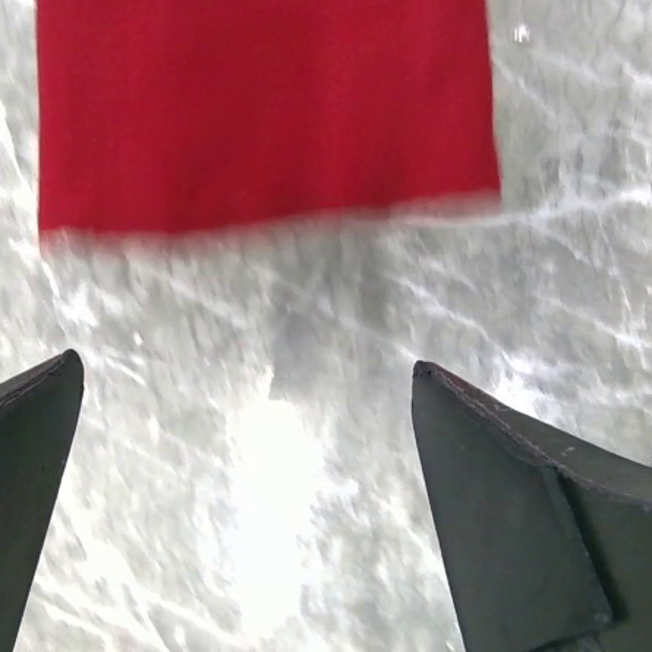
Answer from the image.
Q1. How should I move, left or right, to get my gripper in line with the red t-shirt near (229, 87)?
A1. left

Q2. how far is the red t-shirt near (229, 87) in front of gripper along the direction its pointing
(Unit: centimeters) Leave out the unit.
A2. 19.1

